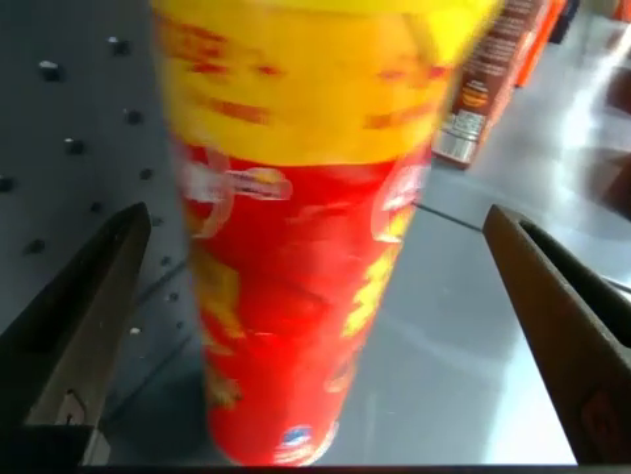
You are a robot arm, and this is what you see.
Seen from the camera, the surface at x=274, y=295 lies at a depth of 11.0 centimetres.
The surface at x=613, y=75 appears at a camera distance of 59.9 centimetres.
The range from the camera to the surface at x=276, y=369 is 13.2 centimetres.
The distance from the camera to the surface at x=409, y=260 is 30.9 centimetres.
The distance between the lens and the surface at x=79, y=44 is 12.2 centimetres.
